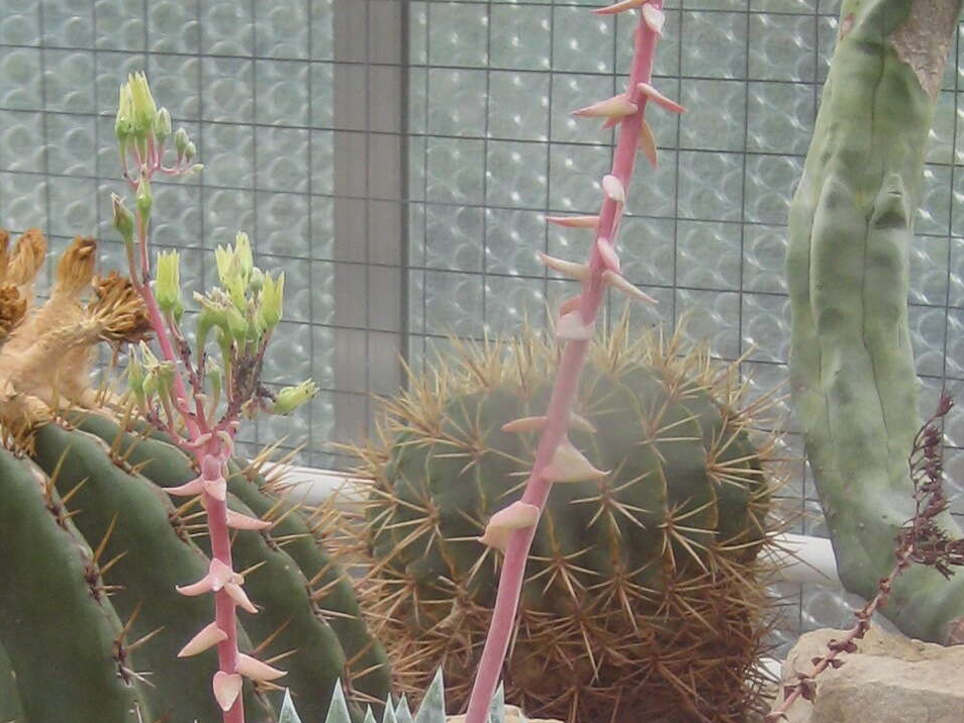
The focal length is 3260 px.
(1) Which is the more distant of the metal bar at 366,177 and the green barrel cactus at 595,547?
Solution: the metal bar
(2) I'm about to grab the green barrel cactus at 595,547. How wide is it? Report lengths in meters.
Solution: 0.290 m
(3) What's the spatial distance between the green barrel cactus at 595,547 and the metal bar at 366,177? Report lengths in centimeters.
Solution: 69.2 cm
